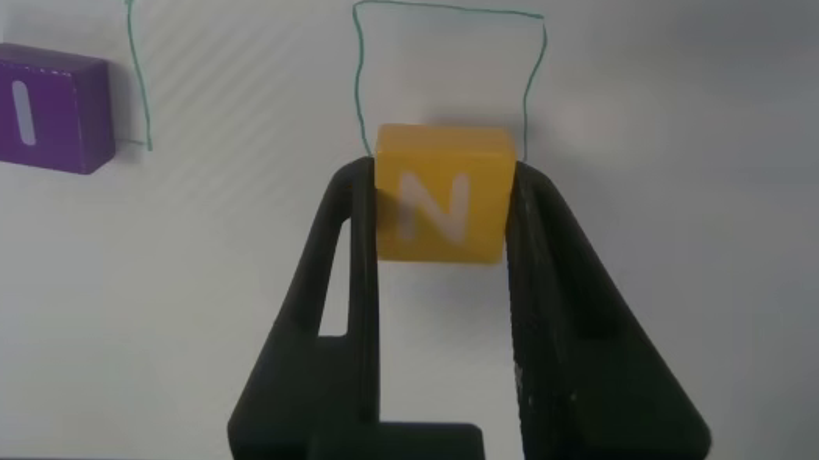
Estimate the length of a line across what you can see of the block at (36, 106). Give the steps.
True size ≈ 3.1 cm
Edges: (27, 165), (46, 49)
Apparent size = √((46 − 27)² + (165 − 49)²) = 118 px
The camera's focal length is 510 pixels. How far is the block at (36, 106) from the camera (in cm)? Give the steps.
Distance = focal length × true size / apparent size = 510 × 3.1 / 118 = 13.4 cm
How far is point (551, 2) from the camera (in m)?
0.129
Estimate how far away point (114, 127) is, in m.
0.147
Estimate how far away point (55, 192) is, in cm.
15.7
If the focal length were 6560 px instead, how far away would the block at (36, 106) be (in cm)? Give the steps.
Distance = focal length × true size / apparent size = 6560 × 3.1 / 118 = 172.3 cm
